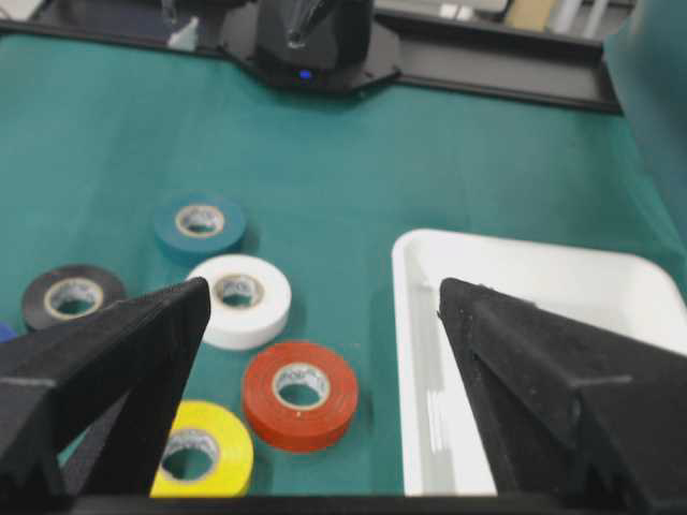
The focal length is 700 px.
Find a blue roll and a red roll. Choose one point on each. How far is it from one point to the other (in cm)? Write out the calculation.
Blue roll: at (199, 225), depth ≈ 54.0 cm
Red roll: at (292, 428), depth ≈ 41.0 cm
Difference in the image plane ≈ 15.1 cm
Depth difference = 54.0 − 41.0 = 13.0 cm
Straight-line distance = √(difference in the image plane² + depth difference²) = √(15.1² + 13.0²) = 19.9 cm
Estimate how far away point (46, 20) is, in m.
0.74
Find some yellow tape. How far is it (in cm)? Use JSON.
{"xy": [204, 426], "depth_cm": 40.2}
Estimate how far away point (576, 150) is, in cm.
71.9
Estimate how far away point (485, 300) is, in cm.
12.7
